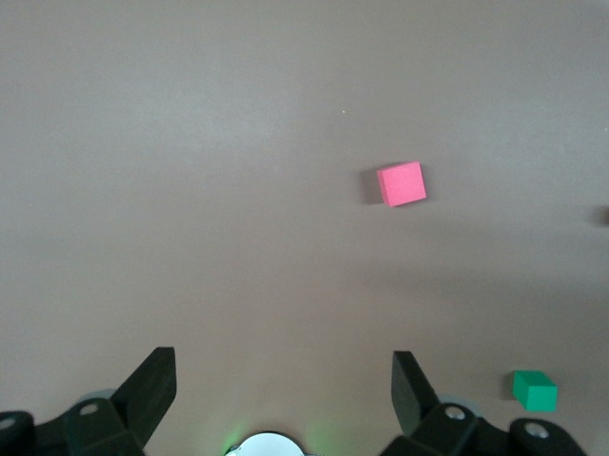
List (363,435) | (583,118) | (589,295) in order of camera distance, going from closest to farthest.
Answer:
(583,118)
(589,295)
(363,435)

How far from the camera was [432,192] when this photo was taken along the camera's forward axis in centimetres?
64.0

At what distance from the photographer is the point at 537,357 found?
68.5cm

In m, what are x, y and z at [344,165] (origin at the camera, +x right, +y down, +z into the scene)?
(0.065, -0.115, 0.641)

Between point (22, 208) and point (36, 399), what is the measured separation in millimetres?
403

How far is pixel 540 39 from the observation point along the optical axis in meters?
0.58

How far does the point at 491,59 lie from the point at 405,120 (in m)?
0.16

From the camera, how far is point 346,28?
59.9cm

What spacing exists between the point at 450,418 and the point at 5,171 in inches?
33.33

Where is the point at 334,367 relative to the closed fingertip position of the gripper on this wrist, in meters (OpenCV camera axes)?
(0.063, 0.200, 0.548)

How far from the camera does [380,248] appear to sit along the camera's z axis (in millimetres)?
664

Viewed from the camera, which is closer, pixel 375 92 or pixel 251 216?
pixel 375 92

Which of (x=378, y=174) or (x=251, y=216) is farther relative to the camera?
(x=251, y=216)

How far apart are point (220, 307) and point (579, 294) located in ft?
2.16

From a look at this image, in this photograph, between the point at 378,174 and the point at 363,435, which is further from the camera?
the point at 363,435

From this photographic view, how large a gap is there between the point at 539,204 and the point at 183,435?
82.1 cm

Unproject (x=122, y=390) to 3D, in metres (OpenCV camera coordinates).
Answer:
(-0.059, 0.051, 0.117)

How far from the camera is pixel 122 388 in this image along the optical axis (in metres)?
0.12

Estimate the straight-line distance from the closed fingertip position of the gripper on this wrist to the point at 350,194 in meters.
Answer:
0.51

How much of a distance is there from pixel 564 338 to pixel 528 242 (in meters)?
0.20

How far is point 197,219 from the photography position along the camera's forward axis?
67.4 cm

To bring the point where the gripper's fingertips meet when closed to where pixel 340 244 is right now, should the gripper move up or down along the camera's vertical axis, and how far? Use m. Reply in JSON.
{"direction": "up", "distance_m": 0.040}

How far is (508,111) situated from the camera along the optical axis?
60.8 cm

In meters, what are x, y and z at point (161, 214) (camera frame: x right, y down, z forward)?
(-0.268, -0.033, 0.675)

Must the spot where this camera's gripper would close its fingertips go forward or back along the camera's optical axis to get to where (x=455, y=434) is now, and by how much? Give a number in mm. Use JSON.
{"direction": "back", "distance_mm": 68}

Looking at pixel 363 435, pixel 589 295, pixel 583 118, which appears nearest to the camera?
pixel 583 118

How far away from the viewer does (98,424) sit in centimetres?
9.8
